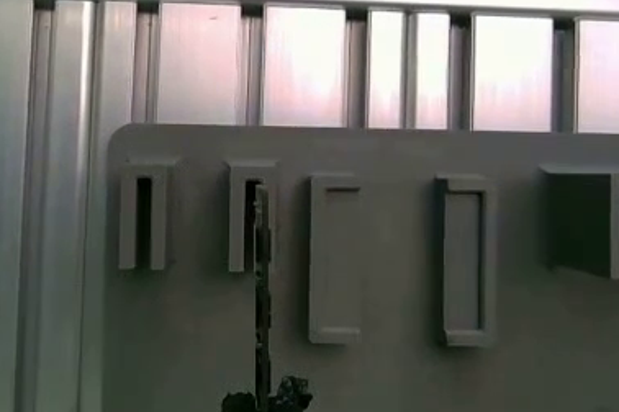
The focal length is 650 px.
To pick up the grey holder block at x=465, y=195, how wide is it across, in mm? About 18 millimetres.
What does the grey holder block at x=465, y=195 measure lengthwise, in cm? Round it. close to 6 centimetres
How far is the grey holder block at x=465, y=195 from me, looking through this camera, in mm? Roughly 228 millimetres from the viewpoint.
